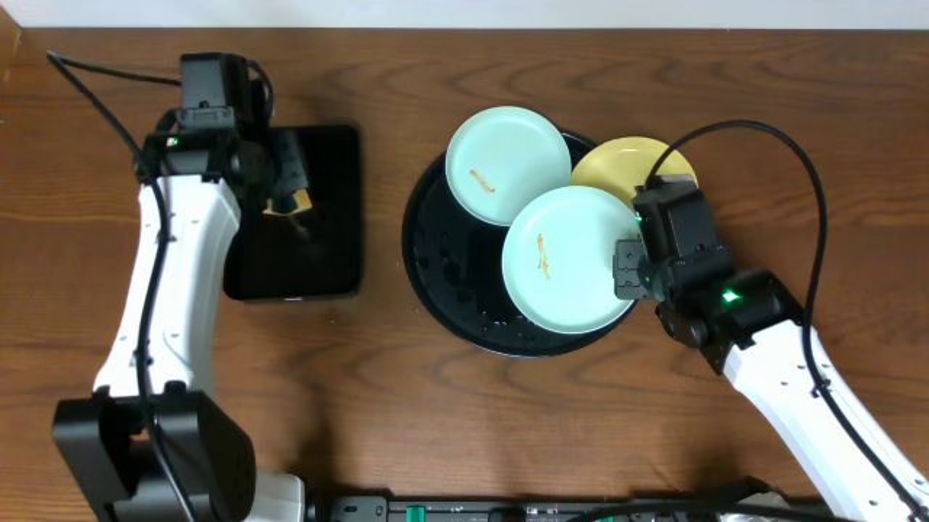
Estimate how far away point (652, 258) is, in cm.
60.3
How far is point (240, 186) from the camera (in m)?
0.555
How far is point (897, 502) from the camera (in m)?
0.420
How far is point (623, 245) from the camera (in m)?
0.696
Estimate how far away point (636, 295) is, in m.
0.708
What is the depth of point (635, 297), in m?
0.709
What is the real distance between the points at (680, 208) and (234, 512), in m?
0.417
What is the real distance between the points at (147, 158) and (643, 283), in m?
0.472
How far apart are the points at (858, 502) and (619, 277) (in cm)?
32.1
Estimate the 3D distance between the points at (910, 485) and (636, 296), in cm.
32.0
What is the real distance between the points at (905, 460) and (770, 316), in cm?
12.8
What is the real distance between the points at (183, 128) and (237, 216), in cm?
10.9
